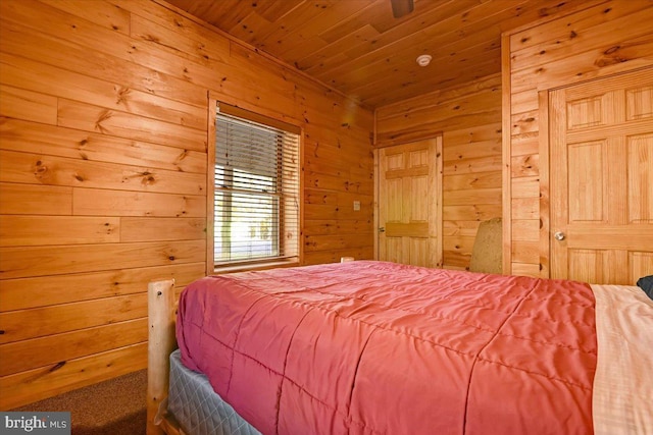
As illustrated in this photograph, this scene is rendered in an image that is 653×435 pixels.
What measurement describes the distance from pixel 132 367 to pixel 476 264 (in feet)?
10.2

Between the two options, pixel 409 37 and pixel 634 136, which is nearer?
pixel 634 136

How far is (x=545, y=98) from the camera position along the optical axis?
7.96 ft

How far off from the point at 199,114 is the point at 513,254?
281 centimetres

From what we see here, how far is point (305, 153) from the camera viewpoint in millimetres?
3406

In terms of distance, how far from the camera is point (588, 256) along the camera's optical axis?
2240 mm

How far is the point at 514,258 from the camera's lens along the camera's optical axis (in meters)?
2.53

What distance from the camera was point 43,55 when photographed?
72.9 inches

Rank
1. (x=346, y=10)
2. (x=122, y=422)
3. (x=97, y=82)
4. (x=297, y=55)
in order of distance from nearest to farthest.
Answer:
(x=122, y=422) → (x=97, y=82) → (x=346, y=10) → (x=297, y=55)

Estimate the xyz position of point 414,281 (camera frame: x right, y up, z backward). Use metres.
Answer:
(0.44, -0.32, -1.57)

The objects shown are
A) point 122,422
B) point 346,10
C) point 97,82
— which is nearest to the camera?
point 122,422

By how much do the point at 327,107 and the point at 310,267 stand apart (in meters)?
2.34

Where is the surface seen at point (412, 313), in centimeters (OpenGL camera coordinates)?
(28, -31, -102)

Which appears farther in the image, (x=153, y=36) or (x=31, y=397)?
(x=153, y=36)

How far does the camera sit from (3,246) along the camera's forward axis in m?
1.73

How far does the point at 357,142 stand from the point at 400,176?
2.38ft

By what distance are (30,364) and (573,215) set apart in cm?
367

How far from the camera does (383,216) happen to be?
4.25 m

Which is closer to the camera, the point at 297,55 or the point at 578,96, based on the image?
the point at 578,96

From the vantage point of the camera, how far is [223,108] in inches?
107

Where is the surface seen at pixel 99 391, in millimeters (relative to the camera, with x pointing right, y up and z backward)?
(-1406, -1081, -1930)

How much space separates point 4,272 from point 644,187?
3936 millimetres

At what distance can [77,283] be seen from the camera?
6.42 feet
